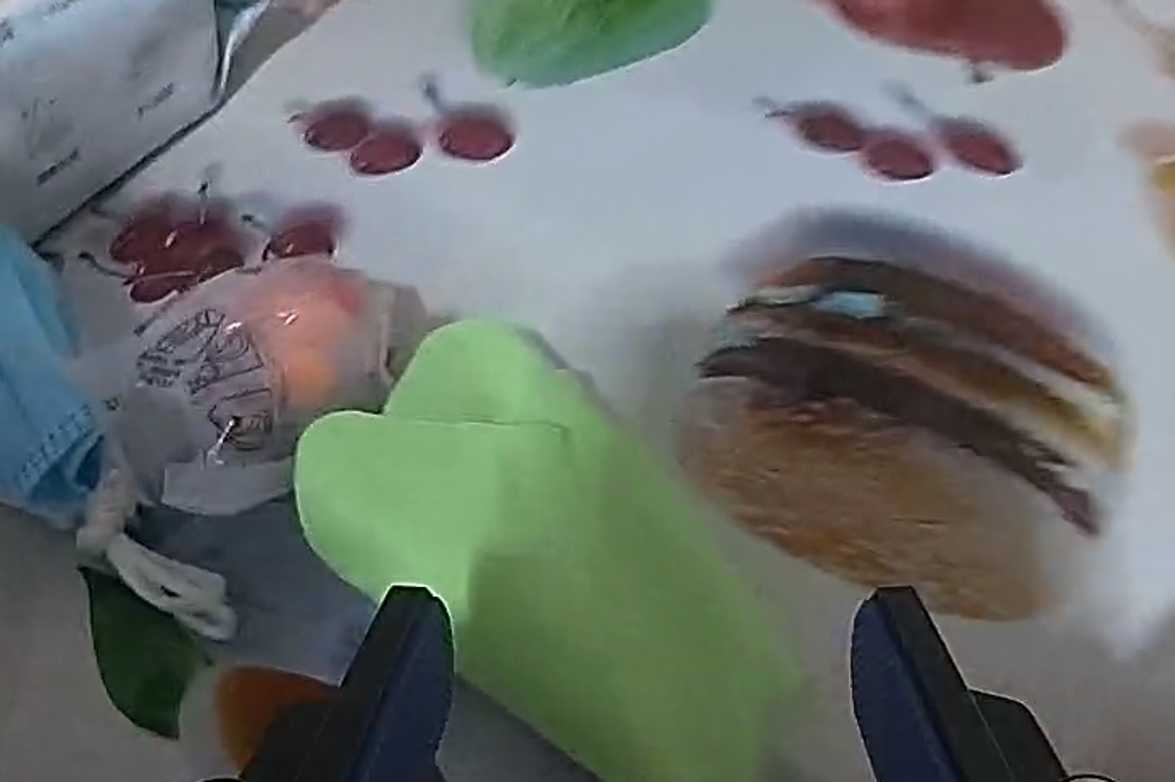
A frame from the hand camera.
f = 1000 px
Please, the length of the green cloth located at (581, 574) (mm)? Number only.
85
